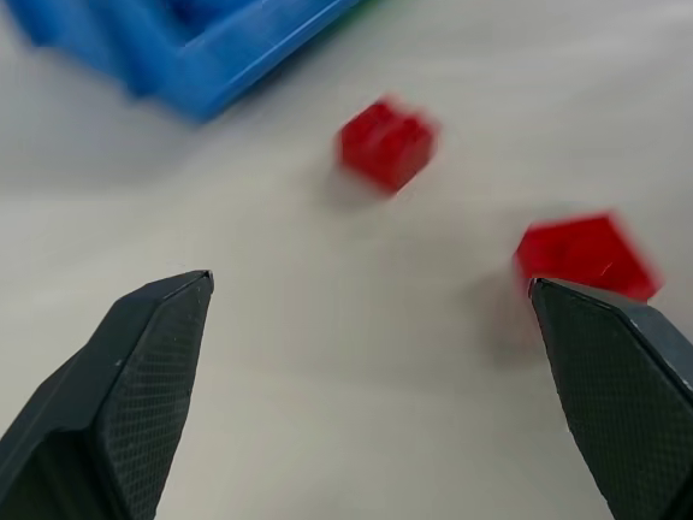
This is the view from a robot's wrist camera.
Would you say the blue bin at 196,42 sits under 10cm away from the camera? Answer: No.
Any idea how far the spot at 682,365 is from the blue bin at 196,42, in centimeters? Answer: 19.9cm.
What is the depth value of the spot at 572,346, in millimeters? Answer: 86mm.
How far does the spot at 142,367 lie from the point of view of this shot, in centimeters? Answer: 6.6cm.
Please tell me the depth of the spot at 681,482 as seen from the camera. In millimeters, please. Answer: 61mm.
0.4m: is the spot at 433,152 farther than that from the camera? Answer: No.
